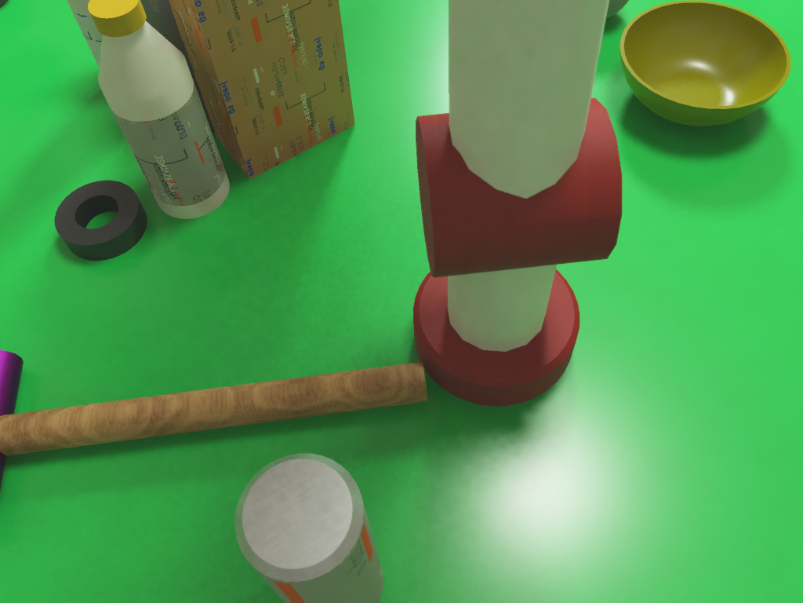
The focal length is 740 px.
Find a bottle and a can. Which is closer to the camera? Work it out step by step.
Bottle: at (158, 111), depth ≈ 47.3 cm
Can: at (309, 532), depth ≈ 29.4 cm
Depths: 29.4 < 47.3
Answer: can
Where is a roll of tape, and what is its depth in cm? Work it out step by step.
Location: (107, 235)
Opposite edges: (63, 239), (139, 201)
Apparent span = √((139 - 63)² + (239 - 201)²) = 85 px
Actual span ≈ 6.0 cm
Distance = focal length × actual span / apparent span = 740 × 6.0 / 85 = 52.2 cm
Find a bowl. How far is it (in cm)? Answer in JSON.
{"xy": [703, 61], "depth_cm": 61.8}
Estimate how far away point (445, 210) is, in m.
0.33
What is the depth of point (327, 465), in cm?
30.9
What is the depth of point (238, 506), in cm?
30.5
